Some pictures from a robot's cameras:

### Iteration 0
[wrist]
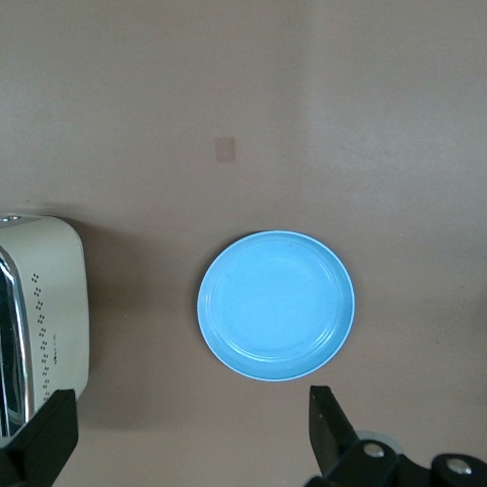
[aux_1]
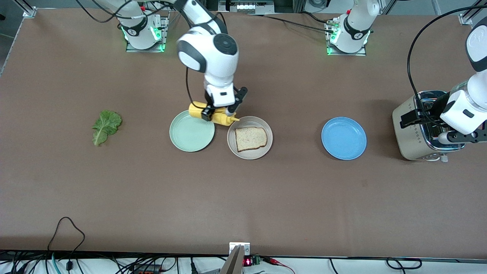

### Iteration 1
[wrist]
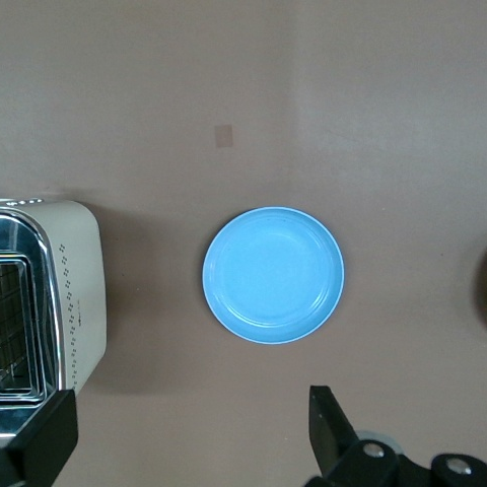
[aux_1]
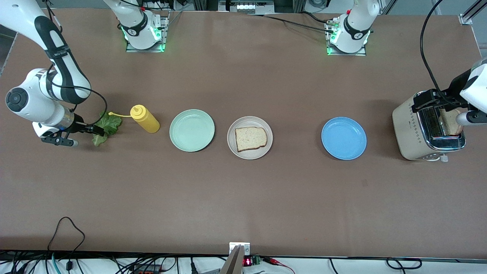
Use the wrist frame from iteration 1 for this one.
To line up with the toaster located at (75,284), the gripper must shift left.
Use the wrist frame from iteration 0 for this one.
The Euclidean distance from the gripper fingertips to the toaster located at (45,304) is 26 cm.
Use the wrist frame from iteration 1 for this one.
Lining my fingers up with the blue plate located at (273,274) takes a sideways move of 9 cm to the right.
